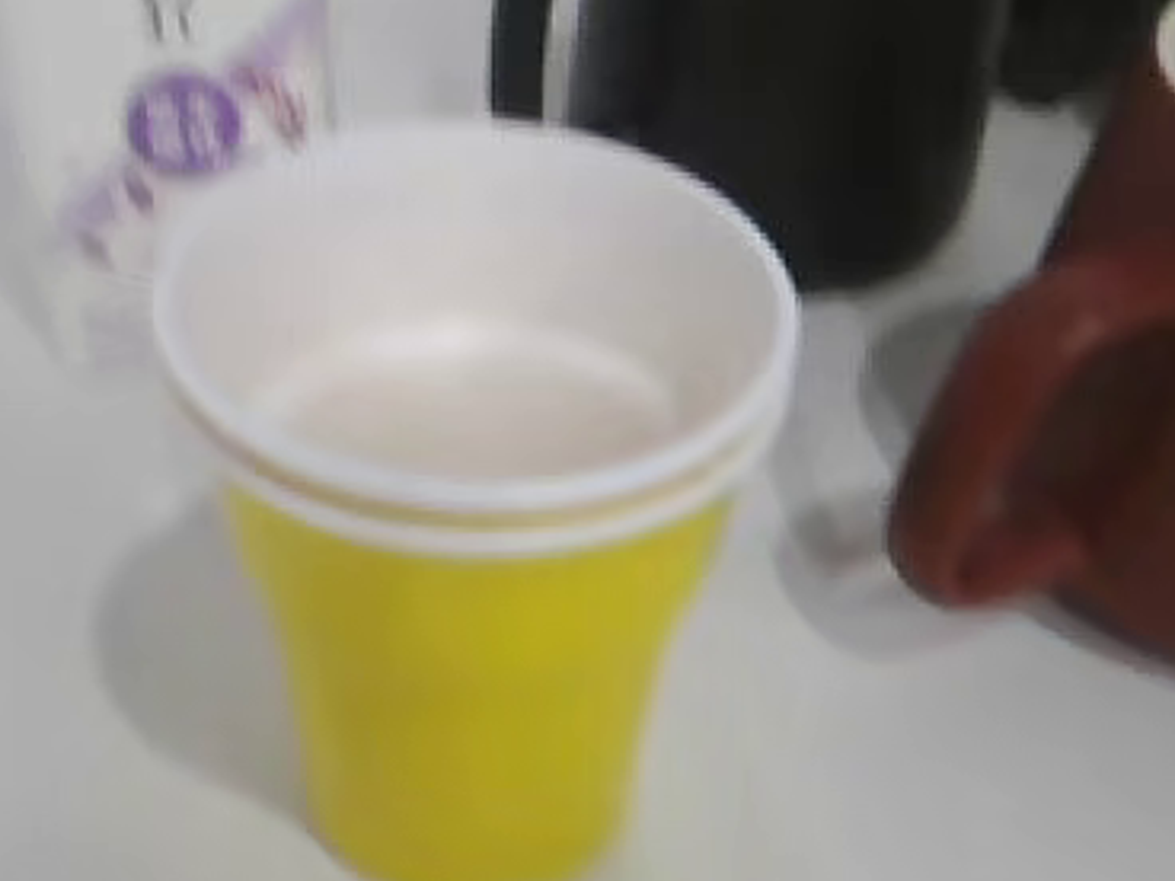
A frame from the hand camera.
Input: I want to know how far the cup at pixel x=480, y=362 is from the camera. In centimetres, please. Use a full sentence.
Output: The range from the camera to the cup at pixel x=480, y=362 is 21 cm.
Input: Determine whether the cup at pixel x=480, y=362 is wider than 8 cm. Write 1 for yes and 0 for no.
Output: 0
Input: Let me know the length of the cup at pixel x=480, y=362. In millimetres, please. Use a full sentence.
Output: The actual length of the cup at pixel x=480, y=362 is close to 89 mm.
